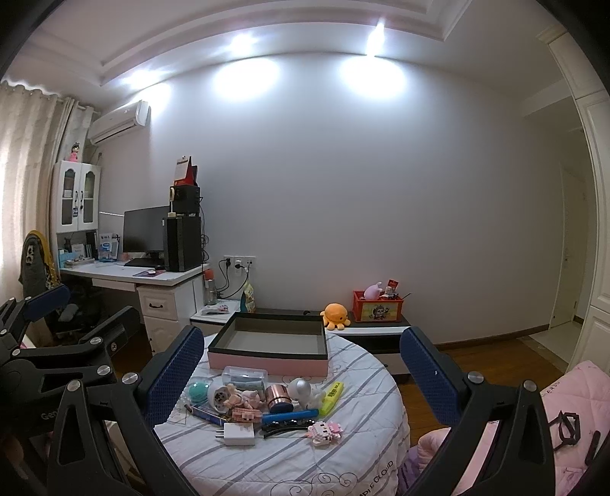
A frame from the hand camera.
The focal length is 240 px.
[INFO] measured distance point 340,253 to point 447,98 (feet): 5.7
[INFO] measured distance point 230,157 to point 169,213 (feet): 2.1
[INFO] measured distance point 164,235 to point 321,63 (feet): 6.0
